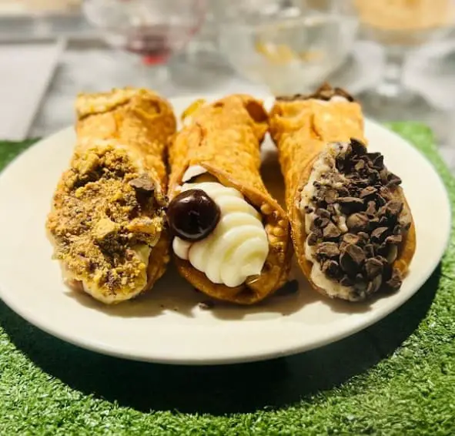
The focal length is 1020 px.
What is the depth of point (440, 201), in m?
0.464
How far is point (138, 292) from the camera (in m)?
0.413
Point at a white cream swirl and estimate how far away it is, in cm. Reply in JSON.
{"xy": [227, 239], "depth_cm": 40.5}
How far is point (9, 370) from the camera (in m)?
0.410
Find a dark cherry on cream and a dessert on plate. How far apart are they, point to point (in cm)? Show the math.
Dark cherry on cream: at (192, 215), depth ≈ 40.4 cm
Dessert on plate: at (340, 197), depth ≈ 40.8 cm
Offset across the image ≈ 6.0 cm
Depth offset = 40.8 - 40.4 = 0.4 cm
Straight-line distance = sqrt(offset across the image^2 + depth offset^2) = sqrt(6.0^2 + 0.4^2) = 6.0 cm
